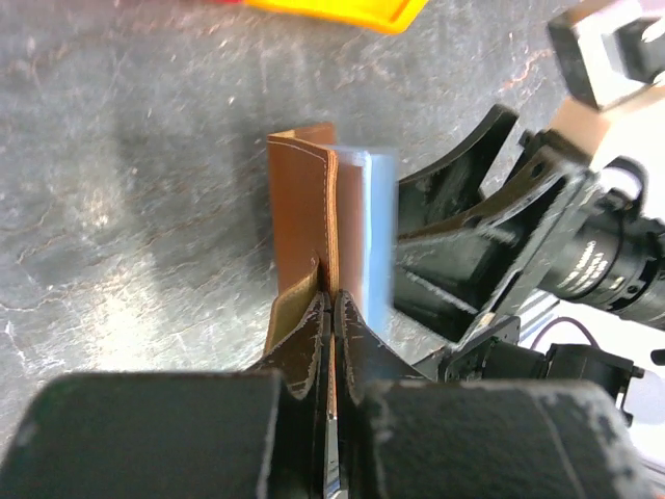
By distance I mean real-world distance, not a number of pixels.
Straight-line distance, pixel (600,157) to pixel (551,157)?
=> Around 1.0 inches
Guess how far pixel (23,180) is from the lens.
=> Around 6.1 inches
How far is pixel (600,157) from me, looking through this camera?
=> Around 6.7 inches
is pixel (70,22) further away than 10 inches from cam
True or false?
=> False
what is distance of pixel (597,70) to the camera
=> Around 6.6 inches
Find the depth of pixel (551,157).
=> Around 6.4 inches
